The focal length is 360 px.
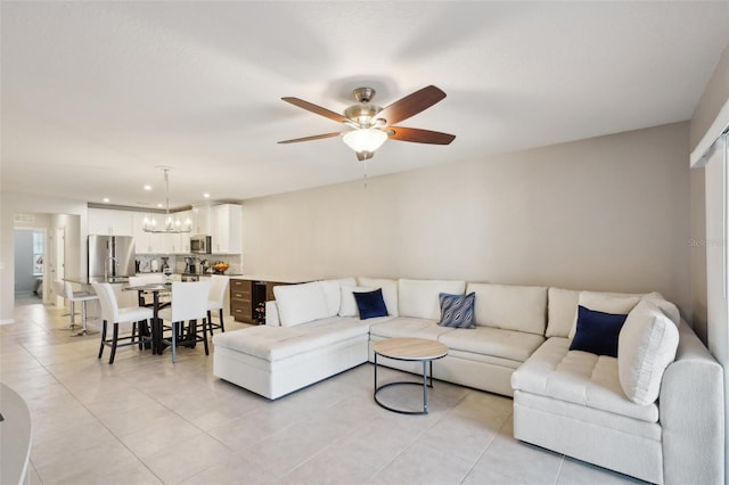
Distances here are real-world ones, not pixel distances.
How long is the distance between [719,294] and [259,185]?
18.3 ft

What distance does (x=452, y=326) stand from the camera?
3.96m

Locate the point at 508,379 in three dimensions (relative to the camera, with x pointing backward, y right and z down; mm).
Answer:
(-3211, 1301, 1239)

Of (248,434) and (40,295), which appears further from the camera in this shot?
(40,295)

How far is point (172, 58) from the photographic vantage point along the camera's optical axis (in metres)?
2.07

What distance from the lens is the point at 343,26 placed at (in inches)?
70.9

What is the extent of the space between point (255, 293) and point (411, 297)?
316 centimetres

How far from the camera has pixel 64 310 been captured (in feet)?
26.6

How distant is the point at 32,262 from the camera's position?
11.2 meters

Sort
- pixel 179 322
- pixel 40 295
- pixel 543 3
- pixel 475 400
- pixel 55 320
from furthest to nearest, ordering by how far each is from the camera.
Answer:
pixel 40 295
pixel 55 320
pixel 179 322
pixel 475 400
pixel 543 3

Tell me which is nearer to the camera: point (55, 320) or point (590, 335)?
point (590, 335)

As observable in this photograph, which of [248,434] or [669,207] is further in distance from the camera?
[669,207]

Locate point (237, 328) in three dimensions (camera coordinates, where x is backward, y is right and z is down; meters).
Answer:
(-6.10, -2.18, 1.47)

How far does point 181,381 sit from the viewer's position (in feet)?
12.0

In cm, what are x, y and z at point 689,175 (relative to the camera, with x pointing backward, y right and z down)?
(-317, 289, -59)

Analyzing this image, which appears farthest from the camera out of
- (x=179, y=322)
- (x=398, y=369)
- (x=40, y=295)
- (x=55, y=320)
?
(x=40, y=295)

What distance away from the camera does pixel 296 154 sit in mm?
4121

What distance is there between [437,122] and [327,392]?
2697 mm

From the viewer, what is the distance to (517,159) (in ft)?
13.6

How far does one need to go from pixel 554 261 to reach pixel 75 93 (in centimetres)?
453

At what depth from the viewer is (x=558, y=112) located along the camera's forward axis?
2.99 m

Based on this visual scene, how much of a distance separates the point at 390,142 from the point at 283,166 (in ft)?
5.30

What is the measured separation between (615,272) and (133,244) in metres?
9.21
